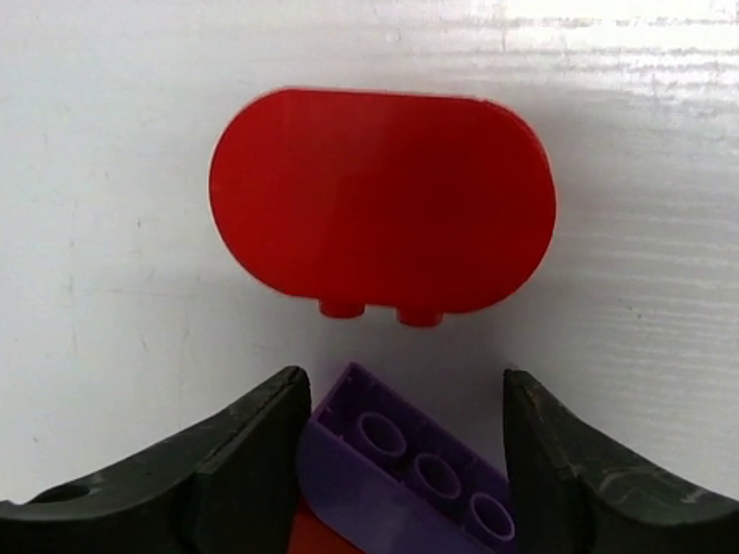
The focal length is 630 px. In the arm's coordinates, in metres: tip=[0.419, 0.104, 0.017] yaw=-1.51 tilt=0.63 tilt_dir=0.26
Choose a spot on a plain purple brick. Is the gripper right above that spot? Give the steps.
Plain purple brick: pixel (422, 483)
Going straight down, the gripper lands at: (403, 383)
Offset right in the image ~ 0.008 m
Offset up in the image ~ -0.011 m
Image right, in the arm's axes = (cos(yaw), sin(yaw)) = (cos(-1.51), sin(-1.51)) = (0.061, -0.998)
Image up, in the arm's axes = (-sin(yaw), cos(yaw)) = (0.998, 0.061)
Move = offset right * image right + offset up * image up = 0.008 * (0.061, -0.998) + (-0.011) * (0.998, 0.061) = (-0.010, -0.009) m
Goal = tip + move = (0.419, 0.104) + (-0.010, -0.009) = (0.409, 0.095) m
Length of the move = sqrt((-0.010)**2 + (-0.009)**2) = 0.013 m
Lined up (within 0.02 m)? 0.013 < 0.02, so yes
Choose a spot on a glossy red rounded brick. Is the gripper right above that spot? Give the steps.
Glossy red rounded brick: pixel (383, 199)
Going straight down, the gripper lands at: (403, 383)
Offset right in the image ~ 0.003 m
Offset up in the image ~ 0.046 m
Image right, in the arm's axes = (cos(yaw), sin(yaw)) = (cos(-1.51), sin(-1.51)) = (0.061, -0.998)
Image up, in the arm's axes = (-sin(yaw), cos(yaw)) = (0.998, 0.061)
Move = offset right * image right + offset up * image up = 0.003 * (0.061, -0.998) + 0.046 * (0.998, 0.061) = (0.046, 0.000) m
Goal = tip + move = (0.419, 0.104) + (0.046, 0.000) = (0.465, 0.104) m
Length of the move = sqrt(0.046**2 + 0.000**2) = 0.046 m
Lined up (within 0.02 m)? 0.046 >= 0.02, so no
